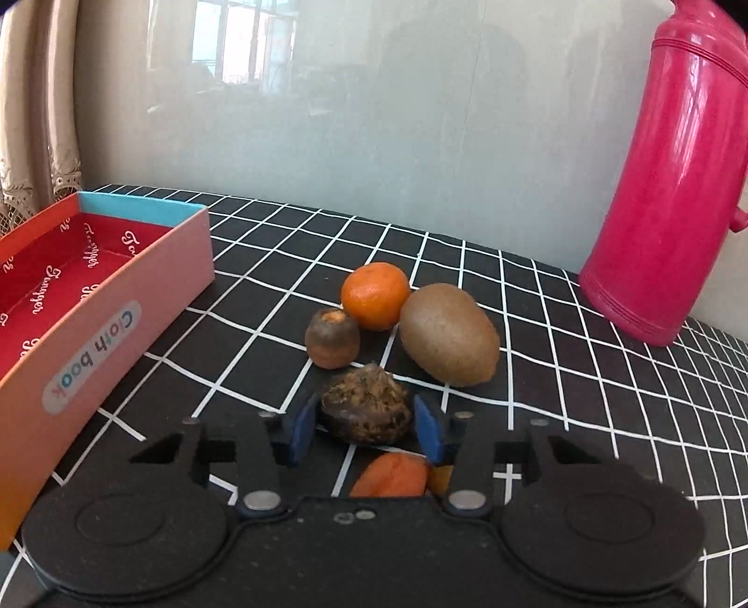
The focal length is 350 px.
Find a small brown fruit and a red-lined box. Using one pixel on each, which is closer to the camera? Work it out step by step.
Small brown fruit: at (333, 338), depth ~ 18.2 cm
Red-lined box: at (93, 328), depth ~ 12.9 cm
Depths: 12.9 < 18.2
Closer: red-lined box
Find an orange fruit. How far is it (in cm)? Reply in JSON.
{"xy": [390, 477], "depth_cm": 11.7}
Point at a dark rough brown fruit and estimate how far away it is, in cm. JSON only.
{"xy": [366, 409], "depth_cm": 12.9}
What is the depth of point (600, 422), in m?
0.177
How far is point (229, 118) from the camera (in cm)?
36.2
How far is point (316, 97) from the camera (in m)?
0.329
